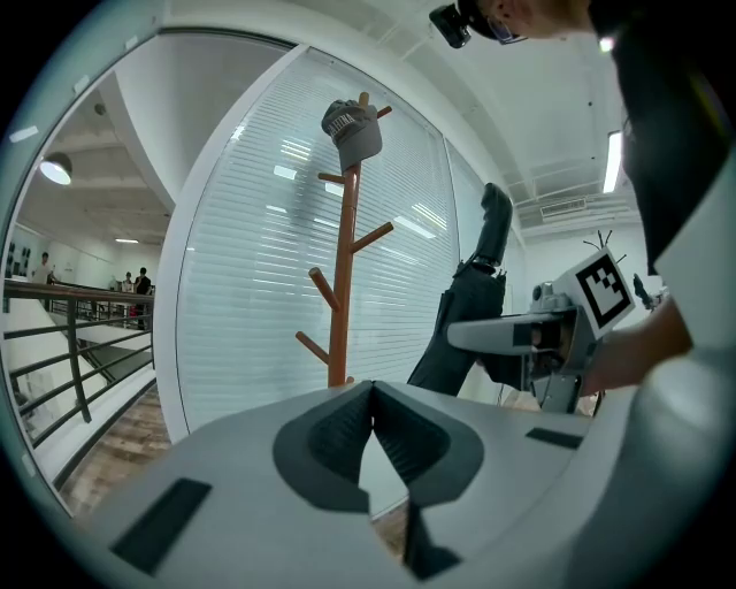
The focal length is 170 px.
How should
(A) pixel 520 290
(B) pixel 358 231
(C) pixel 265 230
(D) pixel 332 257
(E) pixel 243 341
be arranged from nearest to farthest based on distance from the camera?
1. (E) pixel 243 341
2. (C) pixel 265 230
3. (D) pixel 332 257
4. (B) pixel 358 231
5. (A) pixel 520 290

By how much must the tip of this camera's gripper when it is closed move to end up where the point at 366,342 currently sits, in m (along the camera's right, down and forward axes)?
(-0.014, 0.088, 0.406)

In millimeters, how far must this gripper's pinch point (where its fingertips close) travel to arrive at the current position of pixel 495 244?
184

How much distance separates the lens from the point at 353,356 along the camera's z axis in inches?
19.23

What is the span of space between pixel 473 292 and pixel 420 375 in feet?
0.35

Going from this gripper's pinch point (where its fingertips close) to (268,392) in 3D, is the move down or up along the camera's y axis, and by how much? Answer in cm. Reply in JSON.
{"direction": "down", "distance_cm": 17.6}

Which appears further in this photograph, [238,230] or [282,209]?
[282,209]

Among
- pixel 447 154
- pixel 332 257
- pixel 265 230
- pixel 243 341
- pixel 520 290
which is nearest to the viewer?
pixel 243 341

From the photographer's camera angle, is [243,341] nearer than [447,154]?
Yes

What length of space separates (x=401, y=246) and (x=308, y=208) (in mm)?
352

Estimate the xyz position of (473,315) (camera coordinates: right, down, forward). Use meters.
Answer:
(0.108, 0.021, 0.163)

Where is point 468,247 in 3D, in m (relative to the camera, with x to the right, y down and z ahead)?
(0.615, -0.294, 0.958)

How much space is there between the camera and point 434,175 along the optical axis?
0.82 meters

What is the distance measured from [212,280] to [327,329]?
0.29m

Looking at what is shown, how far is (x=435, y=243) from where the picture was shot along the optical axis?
755 millimetres

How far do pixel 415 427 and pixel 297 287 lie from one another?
0.40 metres

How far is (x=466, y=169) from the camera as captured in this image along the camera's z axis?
3.809 ft

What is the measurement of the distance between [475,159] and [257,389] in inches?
93.87

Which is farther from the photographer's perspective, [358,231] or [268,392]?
[358,231]

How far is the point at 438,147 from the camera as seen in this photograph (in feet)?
3.04

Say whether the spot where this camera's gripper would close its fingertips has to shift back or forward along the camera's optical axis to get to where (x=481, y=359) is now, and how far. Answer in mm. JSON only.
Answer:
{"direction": "forward", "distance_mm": 63}

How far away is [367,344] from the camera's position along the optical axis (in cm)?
51.7

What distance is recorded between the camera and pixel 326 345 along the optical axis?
0.44 m

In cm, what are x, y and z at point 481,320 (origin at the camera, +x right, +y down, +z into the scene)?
(10.9, 2.4, 14.9)

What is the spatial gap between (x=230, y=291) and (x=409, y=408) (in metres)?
0.41

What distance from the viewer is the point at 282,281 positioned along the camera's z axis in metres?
0.39

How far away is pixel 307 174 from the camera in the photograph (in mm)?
425
